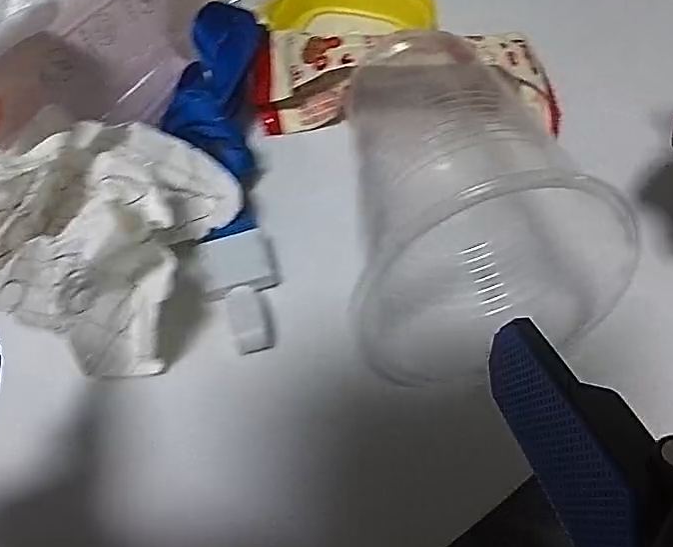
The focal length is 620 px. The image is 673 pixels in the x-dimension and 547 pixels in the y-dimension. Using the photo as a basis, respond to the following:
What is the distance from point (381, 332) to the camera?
172 millimetres

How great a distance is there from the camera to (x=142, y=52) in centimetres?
20.7

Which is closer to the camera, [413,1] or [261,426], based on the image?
[261,426]

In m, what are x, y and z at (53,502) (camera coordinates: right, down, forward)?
(-0.065, 0.059, 0.132)

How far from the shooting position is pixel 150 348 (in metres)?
0.153

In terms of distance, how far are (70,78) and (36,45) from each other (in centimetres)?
1.7

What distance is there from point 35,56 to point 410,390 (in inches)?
6.04

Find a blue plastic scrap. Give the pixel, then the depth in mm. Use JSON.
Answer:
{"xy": [216, 79], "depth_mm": 199}

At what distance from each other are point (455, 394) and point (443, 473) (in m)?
0.023

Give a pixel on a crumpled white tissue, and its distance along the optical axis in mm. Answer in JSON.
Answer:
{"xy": [98, 239], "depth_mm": 137}

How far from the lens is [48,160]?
141 mm

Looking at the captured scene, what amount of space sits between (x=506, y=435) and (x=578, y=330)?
0.043 m

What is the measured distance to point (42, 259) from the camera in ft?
0.445

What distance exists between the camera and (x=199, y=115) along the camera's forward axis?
18.5 centimetres

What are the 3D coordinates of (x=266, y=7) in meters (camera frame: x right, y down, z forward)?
(-0.029, -0.113, 0.244)

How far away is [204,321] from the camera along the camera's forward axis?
16.8cm

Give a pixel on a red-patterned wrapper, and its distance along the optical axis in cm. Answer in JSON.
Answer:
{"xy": [317, 79], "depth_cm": 20.6}

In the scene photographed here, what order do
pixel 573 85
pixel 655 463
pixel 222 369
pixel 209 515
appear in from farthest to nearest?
1. pixel 573 85
2. pixel 222 369
3. pixel 209 515
4. pixel 655 463

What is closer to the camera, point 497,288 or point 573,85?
point 497,288

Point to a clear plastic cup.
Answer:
[476, 221]

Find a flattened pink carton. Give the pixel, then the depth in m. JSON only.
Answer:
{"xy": [66, 79], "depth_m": 0.182}

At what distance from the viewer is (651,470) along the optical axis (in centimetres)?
7.6
